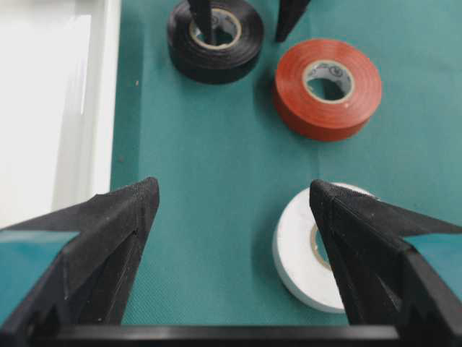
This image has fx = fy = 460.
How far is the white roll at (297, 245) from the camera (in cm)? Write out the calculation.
True span ~ 6.0 cm
Edges: (286, 206), (316, 308)
Apparent span = sqrt((316 - 286)**2 + (308 - 206)**2) = 106 px
Depth = focal length * true span / apparent span = 460 * 6.0 / 106 = 26.0 cm
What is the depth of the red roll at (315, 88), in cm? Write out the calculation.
True span ~ 7.3 cm
Edges: (275, 85), (381, 95)
Apparent span = sqrt((381 - 275)**2 + (95 - 85)**2) = 106 px
Depth = focal length * true span / apparent span = 460 * 7.3 / 106 = 31.7 cm
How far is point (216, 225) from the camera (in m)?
0.289
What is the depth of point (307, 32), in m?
0.362
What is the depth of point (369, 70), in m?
0.322
